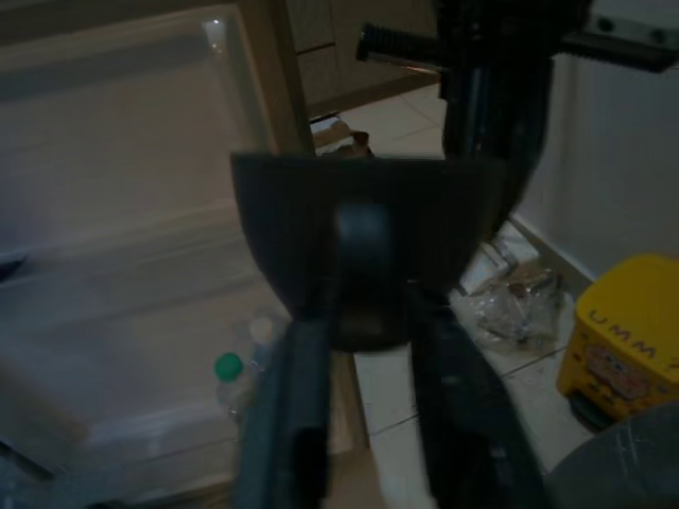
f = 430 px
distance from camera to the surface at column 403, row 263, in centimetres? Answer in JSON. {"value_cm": 12.1}
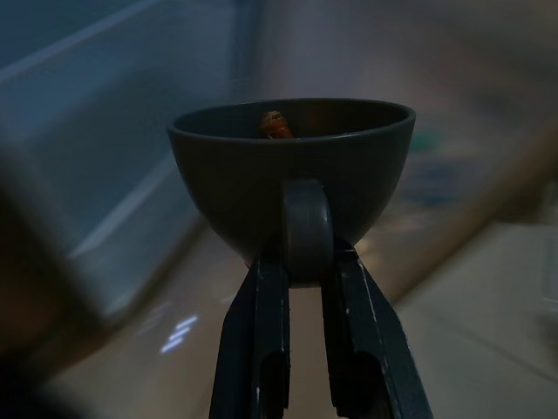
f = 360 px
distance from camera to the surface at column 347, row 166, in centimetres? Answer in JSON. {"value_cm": 10.5}
